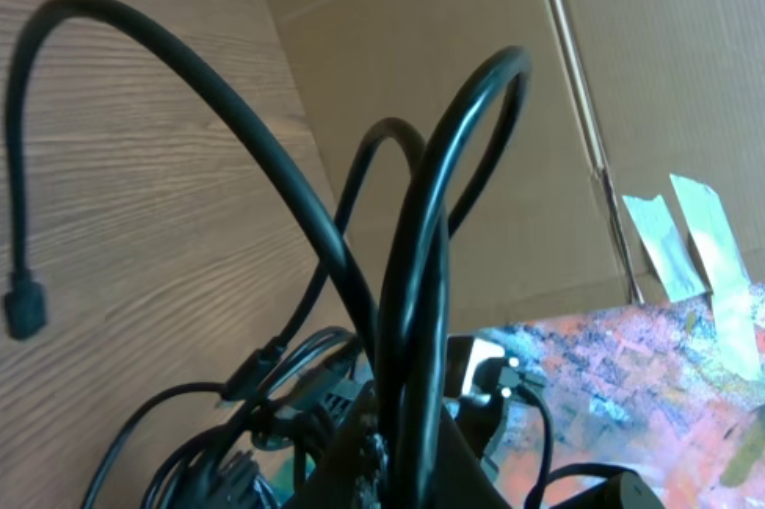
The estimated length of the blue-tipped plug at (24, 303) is 52mm.
